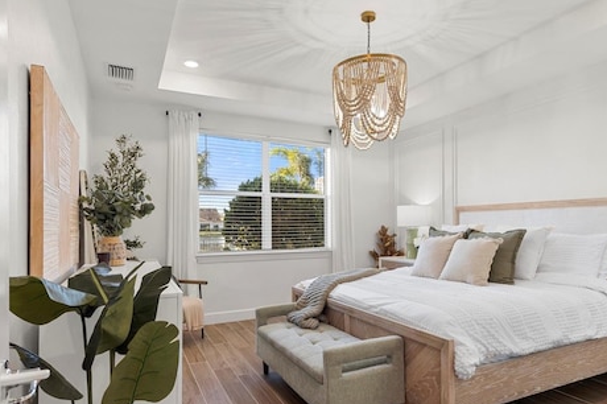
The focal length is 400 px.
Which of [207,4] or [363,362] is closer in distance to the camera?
[363,362]

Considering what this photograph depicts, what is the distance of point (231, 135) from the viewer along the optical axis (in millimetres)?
5073

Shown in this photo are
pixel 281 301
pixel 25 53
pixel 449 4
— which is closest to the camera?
pixel 25 53

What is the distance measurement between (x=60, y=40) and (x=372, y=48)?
242cm

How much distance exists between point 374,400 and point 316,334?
0.73 m

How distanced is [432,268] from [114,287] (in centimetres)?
264

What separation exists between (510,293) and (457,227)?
1.53 metres

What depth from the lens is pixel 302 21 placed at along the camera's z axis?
320cm

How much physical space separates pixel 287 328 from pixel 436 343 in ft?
4.07

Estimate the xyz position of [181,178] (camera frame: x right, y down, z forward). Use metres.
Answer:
(-1.38, -0.25, 4.65)

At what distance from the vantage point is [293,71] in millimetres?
4218

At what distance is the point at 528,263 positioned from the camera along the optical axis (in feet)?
10.4

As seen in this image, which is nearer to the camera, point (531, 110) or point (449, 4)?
point (449, 4)

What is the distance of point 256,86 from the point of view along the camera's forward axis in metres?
4.63

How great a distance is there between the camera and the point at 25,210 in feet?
4.92

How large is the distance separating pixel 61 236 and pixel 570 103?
4117 mm

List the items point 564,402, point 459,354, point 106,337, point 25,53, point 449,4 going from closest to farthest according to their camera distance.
point 106,337 → point 25,53 → point 459,354 → point 564,402 → point 449,4

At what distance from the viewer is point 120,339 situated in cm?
114

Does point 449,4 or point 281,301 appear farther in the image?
point 281,301

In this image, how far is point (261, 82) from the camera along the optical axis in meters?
4.55

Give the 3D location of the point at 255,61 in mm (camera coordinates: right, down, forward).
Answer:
(-453, -1344, 3980)

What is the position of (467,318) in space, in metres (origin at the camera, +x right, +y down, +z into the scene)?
(0.90, 0.64, 2.10)

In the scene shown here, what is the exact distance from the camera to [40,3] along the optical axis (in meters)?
1.79
